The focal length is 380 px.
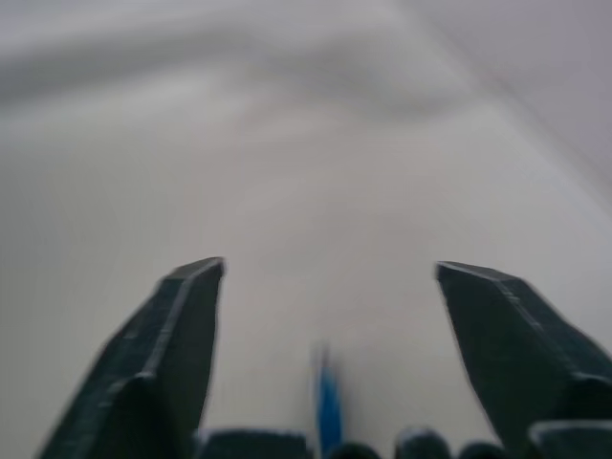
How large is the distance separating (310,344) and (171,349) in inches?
3.28

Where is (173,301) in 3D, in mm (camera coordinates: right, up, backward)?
(-24, -14, -71)

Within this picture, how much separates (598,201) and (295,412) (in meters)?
0.214

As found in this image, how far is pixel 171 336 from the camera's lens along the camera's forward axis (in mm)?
64

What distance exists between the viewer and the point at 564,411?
60mm

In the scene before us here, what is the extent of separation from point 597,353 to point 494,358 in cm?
1.8

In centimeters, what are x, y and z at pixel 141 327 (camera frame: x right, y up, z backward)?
(-2.8, -1.7, -6.5)

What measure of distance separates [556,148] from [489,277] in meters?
0.220

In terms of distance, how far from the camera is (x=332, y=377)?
136 millimetres

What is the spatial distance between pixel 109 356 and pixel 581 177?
0.273 meters

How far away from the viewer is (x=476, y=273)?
84 mm

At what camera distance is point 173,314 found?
6.8 cm

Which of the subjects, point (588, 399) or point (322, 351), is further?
point (322, 351)

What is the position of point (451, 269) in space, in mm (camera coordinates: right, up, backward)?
(38, -10, -95)

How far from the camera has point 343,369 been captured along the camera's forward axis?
0.448 ft

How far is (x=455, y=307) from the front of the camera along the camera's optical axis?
92 millimetres

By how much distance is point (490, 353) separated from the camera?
7.6 cm

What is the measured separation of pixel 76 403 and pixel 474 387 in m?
0.077

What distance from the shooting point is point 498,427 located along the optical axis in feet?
0.238
